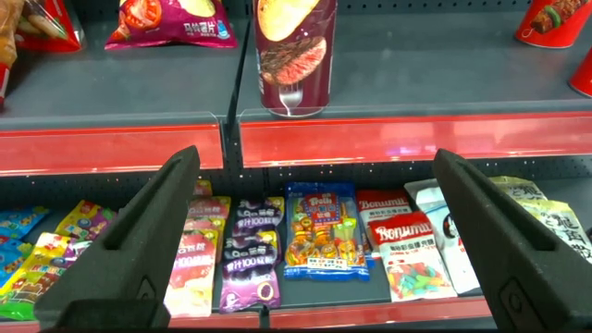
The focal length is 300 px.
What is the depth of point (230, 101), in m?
0.289
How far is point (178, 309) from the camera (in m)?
0.531
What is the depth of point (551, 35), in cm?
38.5
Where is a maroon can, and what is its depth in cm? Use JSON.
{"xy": [294, 22], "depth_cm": 21.4}
